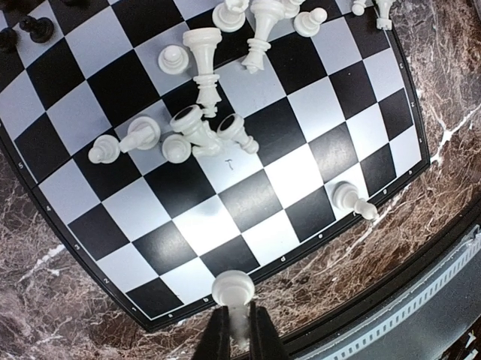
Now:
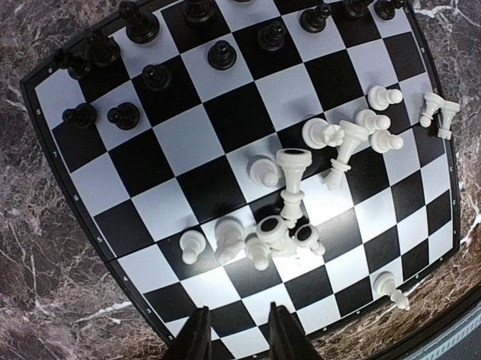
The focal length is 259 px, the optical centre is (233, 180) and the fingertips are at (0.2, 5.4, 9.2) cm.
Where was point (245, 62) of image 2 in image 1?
out of view
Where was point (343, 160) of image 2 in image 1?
[260, 37]
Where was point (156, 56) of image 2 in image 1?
out of view
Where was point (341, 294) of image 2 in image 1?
[293, 210]
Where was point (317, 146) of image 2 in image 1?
[229, 27]
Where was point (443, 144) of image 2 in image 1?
[386, 37]
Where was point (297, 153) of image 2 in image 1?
[203, 27]
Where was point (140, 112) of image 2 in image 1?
[54, 24]
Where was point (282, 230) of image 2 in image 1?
[197, 115]
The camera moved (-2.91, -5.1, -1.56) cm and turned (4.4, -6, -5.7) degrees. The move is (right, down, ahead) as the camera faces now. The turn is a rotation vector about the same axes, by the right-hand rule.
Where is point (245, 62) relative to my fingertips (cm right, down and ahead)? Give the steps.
Same point in image 1: out of view, so can't triangulate
Depth ~ 13.4 cm
Right of the camera ~ 0.6 cm
Down from the camera ~ -6.6 cm
From the fingertips = (right, down, depth) - fingertips = (0.6, -6.6, 13.4) - (0.2, 5.4, 9.2) = (0.4, -12.0, 4.2) cm
Would the fingertips close on that exact spot? no
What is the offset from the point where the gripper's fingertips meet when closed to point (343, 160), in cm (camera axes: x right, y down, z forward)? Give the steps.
Same point in image 1: (260, 37)
Lens distortion: too large to triangulate
Depth ~ 13.9 cm
Right of the camera ~ 6.3 cm
Down from the camera ~ -1.2 cm
From the fingertips = (right, down, depth) - fingertips = (6.3, -1.2, 13.9) - (0.2, 5.4, 9.2) = (6.1, -6.6, 4.7) cm
Would the fingertips close on that exact spot? no
